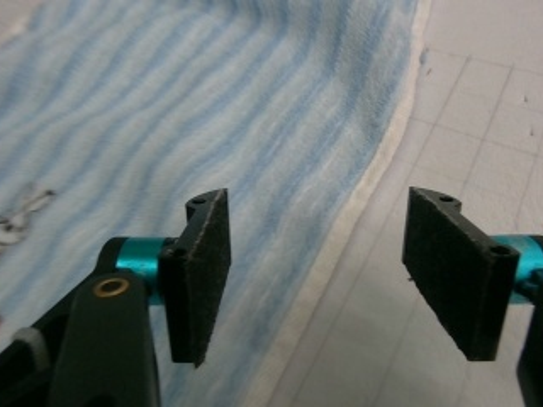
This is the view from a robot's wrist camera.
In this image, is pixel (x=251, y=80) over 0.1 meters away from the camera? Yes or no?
yes
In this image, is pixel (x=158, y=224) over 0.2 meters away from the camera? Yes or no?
no
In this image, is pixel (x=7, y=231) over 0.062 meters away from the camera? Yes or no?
yes
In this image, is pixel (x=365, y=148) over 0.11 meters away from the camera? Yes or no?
yes
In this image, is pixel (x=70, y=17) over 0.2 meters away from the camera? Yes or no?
yes
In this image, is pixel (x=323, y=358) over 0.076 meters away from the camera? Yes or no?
yes
